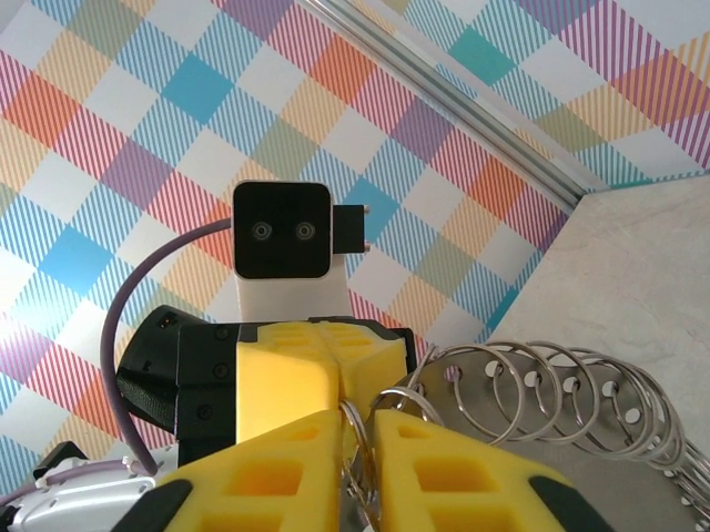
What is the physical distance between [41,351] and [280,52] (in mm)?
641

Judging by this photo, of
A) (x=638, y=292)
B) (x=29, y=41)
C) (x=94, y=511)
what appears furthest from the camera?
(x=29, y=41)

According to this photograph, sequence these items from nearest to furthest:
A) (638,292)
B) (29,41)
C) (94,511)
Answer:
(94,511), (638,292), (29,41)

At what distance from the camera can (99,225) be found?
2.350ft

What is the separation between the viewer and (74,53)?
2.285 feet

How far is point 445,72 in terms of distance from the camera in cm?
73.2

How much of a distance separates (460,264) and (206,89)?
0.54 m

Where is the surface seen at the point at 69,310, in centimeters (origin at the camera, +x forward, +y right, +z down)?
(71.7, -46.5, 7.2)

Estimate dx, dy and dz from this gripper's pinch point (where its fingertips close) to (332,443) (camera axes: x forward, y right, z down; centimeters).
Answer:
(-1.8, -0.5, -0.5)

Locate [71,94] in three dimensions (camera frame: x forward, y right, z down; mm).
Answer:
(699, -451, -280)

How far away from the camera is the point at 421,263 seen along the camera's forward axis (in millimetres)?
791

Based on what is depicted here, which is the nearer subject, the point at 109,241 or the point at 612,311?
the point at 612,311

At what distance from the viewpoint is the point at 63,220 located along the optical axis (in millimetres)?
709

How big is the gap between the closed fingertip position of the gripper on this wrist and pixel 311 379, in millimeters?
18

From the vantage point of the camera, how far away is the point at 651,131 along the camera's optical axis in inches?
21.90

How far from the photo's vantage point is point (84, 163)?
0.71 metres

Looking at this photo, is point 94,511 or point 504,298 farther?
point 504,298

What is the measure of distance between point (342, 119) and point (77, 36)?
1.461ft

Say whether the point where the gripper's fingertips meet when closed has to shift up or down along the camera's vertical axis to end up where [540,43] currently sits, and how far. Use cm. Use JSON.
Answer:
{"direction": "up", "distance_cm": 31.7}

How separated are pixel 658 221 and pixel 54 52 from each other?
3.041 ft

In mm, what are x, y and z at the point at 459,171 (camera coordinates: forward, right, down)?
(792, 200, -175)

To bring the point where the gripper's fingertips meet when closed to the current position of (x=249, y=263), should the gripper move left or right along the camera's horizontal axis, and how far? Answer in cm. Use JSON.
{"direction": "left", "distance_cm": 4.4}

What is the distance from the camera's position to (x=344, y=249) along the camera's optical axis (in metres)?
0.20

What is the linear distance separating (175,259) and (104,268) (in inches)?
4.52

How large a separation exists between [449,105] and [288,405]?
753 millimetres

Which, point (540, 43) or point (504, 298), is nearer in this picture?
point (540, 43)

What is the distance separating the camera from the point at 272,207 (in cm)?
18.2
